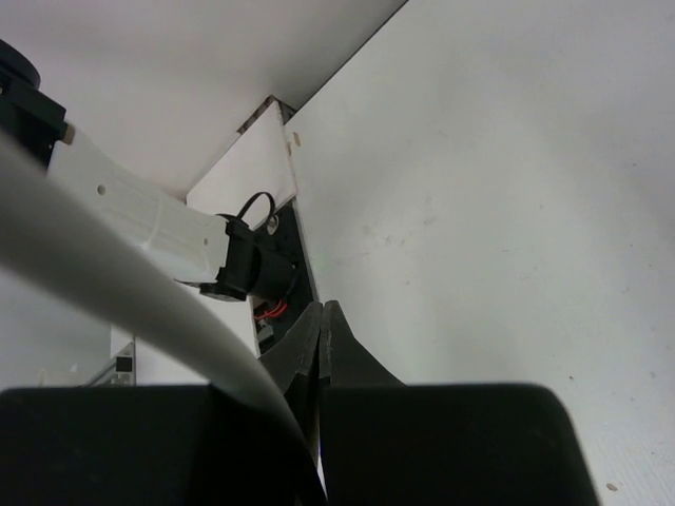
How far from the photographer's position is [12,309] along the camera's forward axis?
112.3 cm

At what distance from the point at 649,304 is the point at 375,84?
37.5 cm

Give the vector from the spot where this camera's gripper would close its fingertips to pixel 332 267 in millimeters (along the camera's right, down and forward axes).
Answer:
(-3, -6, 341)

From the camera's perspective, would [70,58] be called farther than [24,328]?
No

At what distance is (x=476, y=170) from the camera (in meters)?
0.389

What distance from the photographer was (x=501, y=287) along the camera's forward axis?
34.7 centimetres

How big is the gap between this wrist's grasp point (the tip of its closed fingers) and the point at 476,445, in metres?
0.119

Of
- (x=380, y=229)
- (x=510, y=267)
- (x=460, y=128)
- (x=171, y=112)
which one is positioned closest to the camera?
(x=510, y=267)

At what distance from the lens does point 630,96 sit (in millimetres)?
312

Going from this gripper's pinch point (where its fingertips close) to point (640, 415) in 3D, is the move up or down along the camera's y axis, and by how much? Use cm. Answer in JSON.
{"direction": "down", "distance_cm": 8.4}

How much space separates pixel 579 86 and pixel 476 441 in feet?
1.284

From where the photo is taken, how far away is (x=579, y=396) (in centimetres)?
29.1

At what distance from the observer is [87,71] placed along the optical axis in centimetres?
55.7

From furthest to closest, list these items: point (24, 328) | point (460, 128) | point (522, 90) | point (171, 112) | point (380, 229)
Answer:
point (24, 328) > point (171, 112) > point (380, 229) > point (460, 128) > point (522, 90)

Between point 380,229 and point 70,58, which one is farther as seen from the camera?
point 70,58

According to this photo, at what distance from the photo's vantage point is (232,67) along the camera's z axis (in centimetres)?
61.1

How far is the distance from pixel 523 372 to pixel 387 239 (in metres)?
0.187

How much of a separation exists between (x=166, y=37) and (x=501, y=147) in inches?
17.97

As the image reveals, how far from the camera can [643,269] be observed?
11.09 inches

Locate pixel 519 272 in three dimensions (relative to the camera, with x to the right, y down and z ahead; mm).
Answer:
(147, 13, 340)

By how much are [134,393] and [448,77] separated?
46.7 centimetres

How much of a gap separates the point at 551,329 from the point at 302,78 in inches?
20.74

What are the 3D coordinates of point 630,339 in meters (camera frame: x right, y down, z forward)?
(0.196, 0.057, 0.278)

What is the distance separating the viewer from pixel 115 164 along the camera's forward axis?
0.287m

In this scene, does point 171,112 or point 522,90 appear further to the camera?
point 171,112

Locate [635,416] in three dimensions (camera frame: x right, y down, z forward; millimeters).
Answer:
(192, 104, 267)

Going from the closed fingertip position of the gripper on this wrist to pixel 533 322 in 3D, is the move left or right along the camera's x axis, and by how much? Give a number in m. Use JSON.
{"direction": "right", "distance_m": 0.156}
